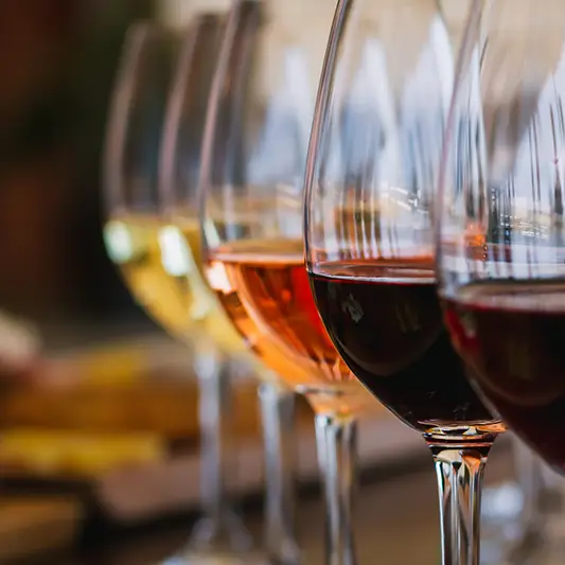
- Range to the white wine at (170, 279)? [centimetres] Round it. Tell me briefly.
- It's 74 cm away.
- How far does the amber colored wine at (283, 318) lie from the point of view of this shot? [centimetres] Round it. Tell me briefly.
- That's 57 cm.
- What depth does the camera see pixel (350, 202) at? [centimetres] Round it. Tell me briefly.
- Around 53 cm.
